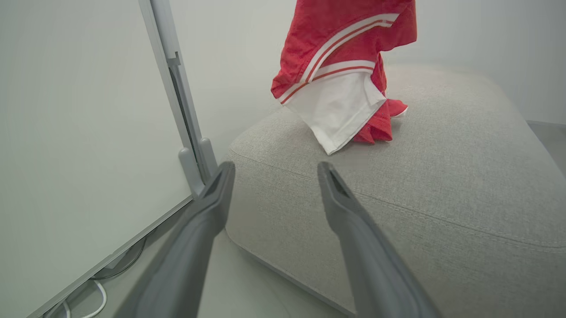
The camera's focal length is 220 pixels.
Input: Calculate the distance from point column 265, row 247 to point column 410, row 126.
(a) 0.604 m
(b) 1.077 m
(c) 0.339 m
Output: (c)
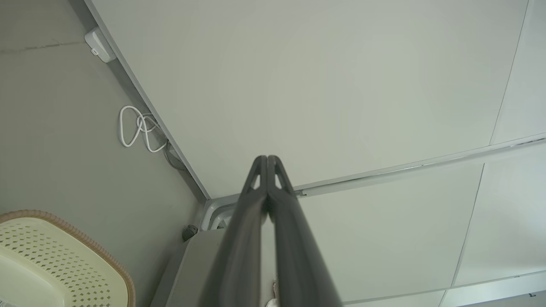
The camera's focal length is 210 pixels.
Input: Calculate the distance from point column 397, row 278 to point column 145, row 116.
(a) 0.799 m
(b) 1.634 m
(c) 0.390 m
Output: (b)
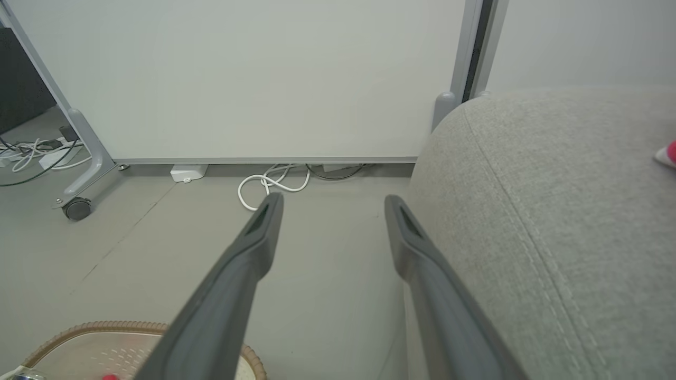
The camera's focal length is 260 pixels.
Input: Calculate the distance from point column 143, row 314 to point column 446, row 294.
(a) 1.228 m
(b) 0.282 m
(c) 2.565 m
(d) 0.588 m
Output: (d)
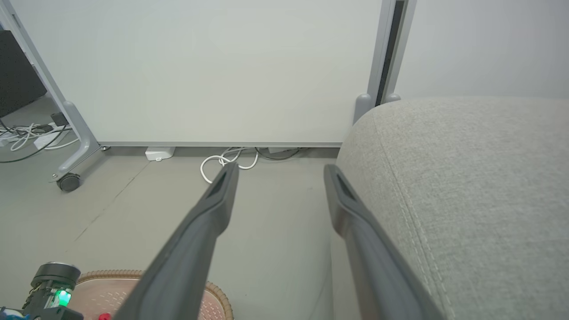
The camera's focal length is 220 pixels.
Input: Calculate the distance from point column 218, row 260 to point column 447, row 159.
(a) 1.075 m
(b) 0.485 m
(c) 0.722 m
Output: (b)
